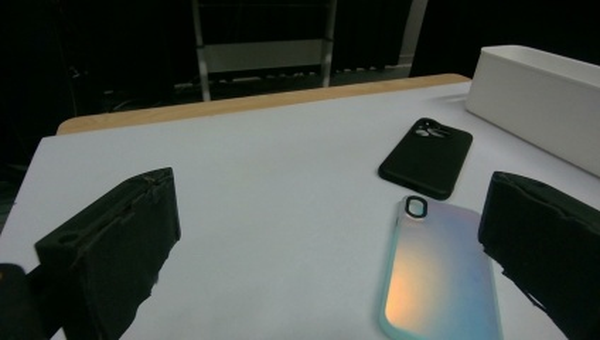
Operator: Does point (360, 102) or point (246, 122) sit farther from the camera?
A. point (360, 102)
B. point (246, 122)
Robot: A. point (360, 102)
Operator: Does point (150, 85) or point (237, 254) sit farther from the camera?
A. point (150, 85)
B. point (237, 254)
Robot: A. point (150, 85)
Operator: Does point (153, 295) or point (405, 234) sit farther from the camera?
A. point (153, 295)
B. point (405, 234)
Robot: B. point (405, 234)
